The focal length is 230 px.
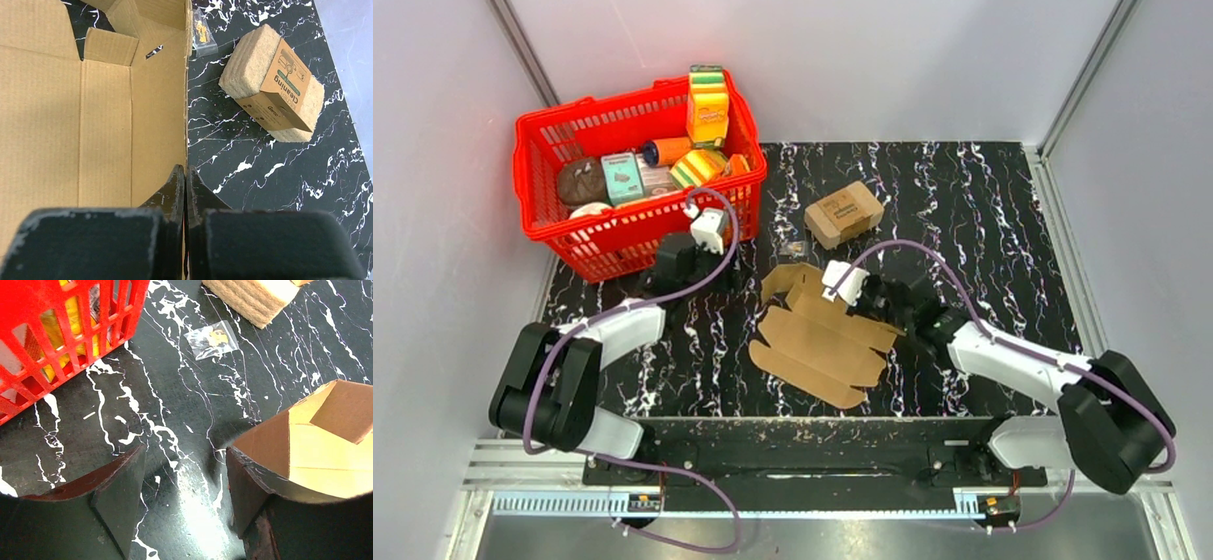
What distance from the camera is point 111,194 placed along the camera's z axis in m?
0.214

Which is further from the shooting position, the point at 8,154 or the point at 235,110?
the point at 235,110

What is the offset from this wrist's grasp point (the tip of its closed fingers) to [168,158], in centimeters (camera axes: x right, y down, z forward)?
(-1.3, -0.7, 2.4)

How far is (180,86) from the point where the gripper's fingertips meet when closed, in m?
0.064

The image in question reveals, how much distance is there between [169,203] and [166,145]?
0.307ft

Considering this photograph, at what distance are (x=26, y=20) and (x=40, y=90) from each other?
0.198ft

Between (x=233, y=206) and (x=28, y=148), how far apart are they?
24.0 centimetres

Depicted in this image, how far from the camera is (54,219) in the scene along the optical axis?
0.109 feet

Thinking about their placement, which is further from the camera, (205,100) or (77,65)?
(205,100)

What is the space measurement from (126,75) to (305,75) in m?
0.255

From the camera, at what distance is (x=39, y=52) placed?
19.0 centimetres

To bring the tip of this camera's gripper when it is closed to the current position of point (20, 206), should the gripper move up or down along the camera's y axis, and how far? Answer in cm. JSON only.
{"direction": "down", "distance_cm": 3.0}

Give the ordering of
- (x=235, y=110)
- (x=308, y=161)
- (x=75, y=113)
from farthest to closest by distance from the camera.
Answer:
(x=308, y=161) → (x=235, y=110) → (x=75, y=113)

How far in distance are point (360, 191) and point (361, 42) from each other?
313 millimetres

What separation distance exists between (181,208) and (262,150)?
28.3 centimetres

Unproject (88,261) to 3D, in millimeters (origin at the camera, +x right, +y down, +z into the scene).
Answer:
(-13, 16, 30)

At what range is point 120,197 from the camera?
8.59 inches

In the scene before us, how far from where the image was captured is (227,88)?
30.3 centimetres

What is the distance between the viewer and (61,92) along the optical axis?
0.198m

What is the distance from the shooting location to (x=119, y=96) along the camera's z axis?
0.221m

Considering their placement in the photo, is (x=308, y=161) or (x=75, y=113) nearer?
(x=75, y=113)

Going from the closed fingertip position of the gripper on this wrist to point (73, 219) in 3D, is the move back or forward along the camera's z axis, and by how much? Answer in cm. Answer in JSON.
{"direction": "back", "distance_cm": 11.6}

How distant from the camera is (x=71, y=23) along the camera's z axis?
20.8 cm

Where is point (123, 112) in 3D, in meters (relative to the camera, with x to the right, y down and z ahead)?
(-0.063, -0.029, 0.221)

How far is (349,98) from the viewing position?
0.494 m

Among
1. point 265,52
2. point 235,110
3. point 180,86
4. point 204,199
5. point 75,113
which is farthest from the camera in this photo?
point 235,110

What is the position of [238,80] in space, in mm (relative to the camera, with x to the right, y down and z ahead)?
(61, -76, 281)
